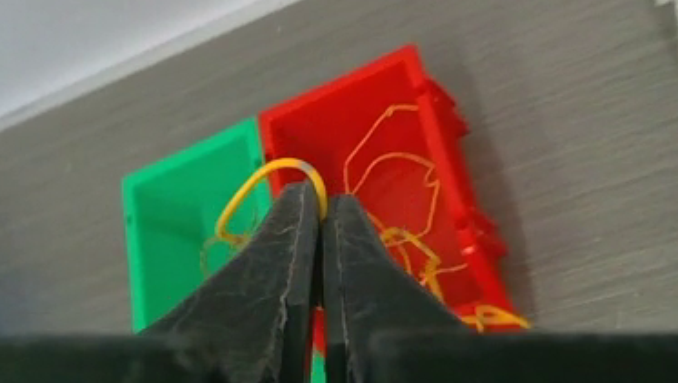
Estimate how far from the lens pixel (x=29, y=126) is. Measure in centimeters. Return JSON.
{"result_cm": 77.7}
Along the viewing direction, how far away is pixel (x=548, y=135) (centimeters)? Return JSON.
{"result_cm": 51.7}
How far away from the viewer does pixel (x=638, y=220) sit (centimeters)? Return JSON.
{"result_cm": 47.6}
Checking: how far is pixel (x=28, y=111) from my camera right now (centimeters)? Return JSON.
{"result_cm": 78.5}
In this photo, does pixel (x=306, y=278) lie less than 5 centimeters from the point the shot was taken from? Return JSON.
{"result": false}
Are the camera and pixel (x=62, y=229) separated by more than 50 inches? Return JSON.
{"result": false}
